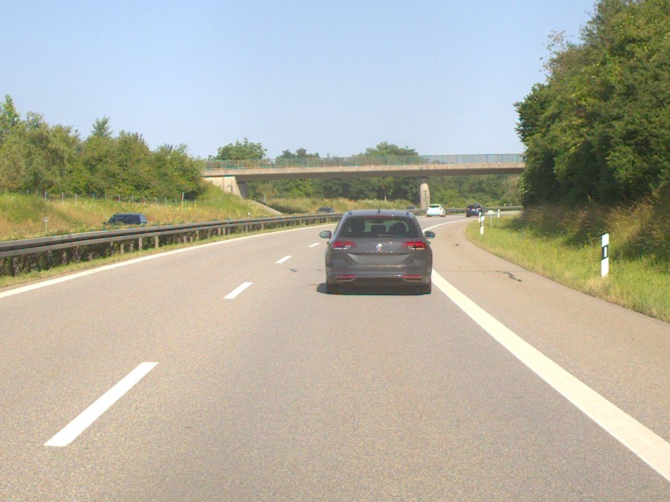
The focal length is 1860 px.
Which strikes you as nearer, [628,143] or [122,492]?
[122,492]

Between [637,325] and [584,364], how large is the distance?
5.92 m

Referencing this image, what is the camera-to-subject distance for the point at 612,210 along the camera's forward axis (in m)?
70.5

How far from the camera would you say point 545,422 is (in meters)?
13.1

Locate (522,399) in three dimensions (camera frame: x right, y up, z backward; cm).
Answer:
(147, -115, -1462)

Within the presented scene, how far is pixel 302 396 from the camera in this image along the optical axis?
14498mm

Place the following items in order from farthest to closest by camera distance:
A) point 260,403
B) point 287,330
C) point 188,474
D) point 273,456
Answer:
point 287,330 > point 260,403 > point 273,456 > point 188,474

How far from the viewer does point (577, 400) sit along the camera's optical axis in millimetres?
14507

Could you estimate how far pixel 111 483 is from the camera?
9902mm

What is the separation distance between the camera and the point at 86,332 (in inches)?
829

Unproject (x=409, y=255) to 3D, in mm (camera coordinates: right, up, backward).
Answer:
(1153, -58, -28752)

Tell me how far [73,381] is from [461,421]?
3907 millimetres

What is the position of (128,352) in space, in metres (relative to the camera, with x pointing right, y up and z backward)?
(-2.04, -1.00, -18.43)

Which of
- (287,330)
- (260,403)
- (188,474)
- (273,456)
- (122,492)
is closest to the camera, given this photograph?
(122,492)

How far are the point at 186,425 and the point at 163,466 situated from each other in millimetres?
1972

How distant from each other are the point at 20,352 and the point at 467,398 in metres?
5.60

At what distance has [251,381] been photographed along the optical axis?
15.7 m

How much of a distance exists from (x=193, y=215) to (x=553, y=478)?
55526mm

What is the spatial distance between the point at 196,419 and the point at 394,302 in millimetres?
15207

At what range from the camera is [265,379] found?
1588cm

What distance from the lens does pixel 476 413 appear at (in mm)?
13587

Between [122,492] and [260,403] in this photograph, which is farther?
[260,403]
